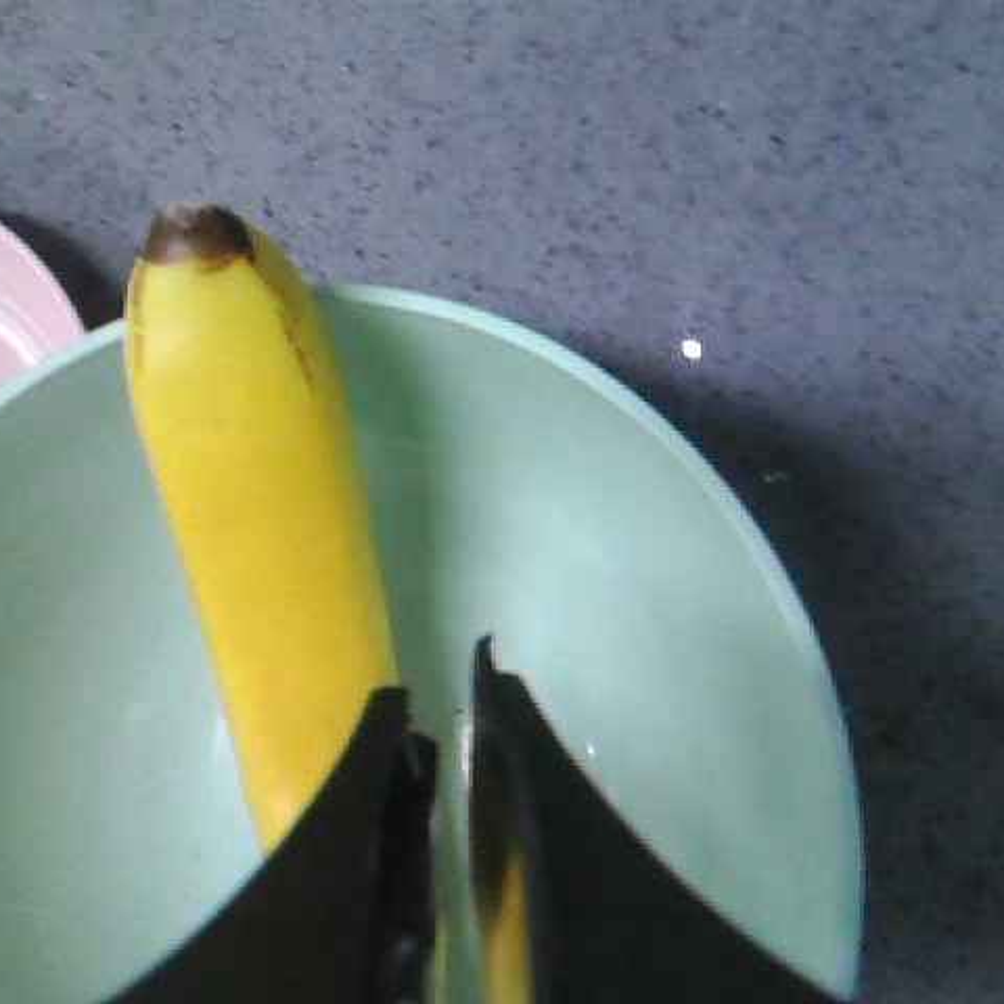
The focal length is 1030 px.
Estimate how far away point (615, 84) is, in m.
0.295
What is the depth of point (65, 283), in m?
0.317
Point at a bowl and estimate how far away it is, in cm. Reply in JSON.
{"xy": [9, 816], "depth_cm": 23.8}
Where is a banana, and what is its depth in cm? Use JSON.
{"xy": [237, 396], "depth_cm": 17.3}
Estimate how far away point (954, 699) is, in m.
0.248
